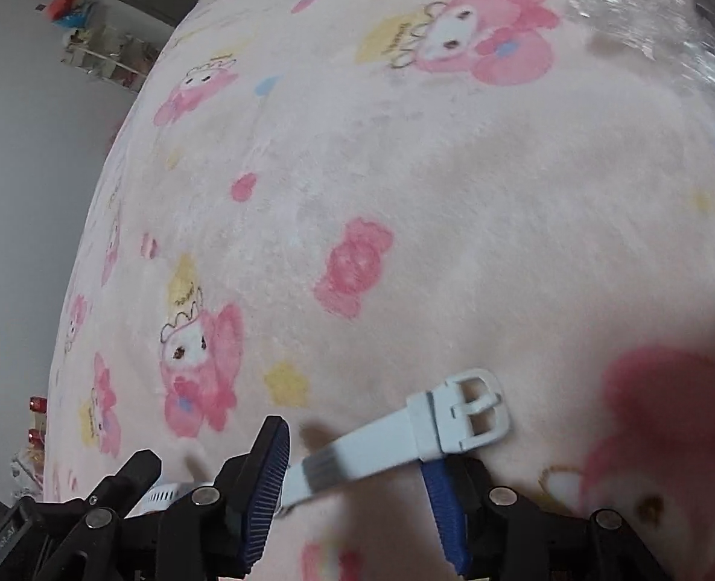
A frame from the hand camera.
[request] The surface at (89,97) and the surface at (239,95): which one is nearer to the camera?
[reply] The surface at (239,95)
[request] What's the camera's distance to the surface at (329,369)?
[reply] Approximately 11.2 centimeters
[request] What's the range from the camera to the surface at (183,55)?
[reply] Approximately 29.4 centimeters
